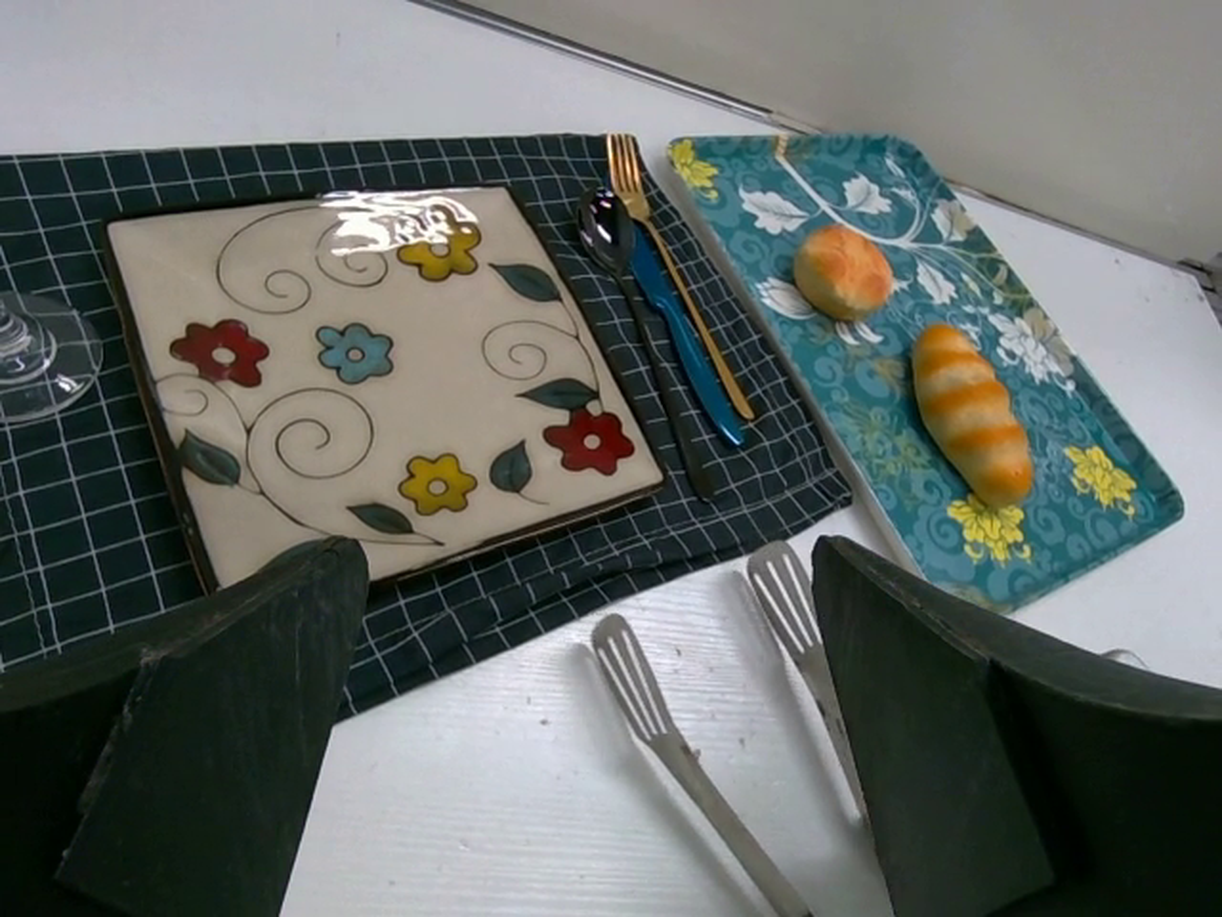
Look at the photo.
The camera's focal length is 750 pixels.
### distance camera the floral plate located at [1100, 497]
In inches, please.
The floral plate located at [1100, 497] is at a depth of 19.9 in.

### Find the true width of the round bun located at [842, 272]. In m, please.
To grasp the round bun located at [842, 272], the gripper must open about 0.064 m.

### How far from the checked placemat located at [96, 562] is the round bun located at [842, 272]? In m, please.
The round bun located at [842, 272] and the checked placemat located at [96, 562] are 0.424 m apart.

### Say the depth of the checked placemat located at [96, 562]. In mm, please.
The checked placemat located at [96, 562] sits 284 mm from the camera.

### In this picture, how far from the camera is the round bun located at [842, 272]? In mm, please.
The round bun located at [842, 272] appears at a camera distance of 473 mm.

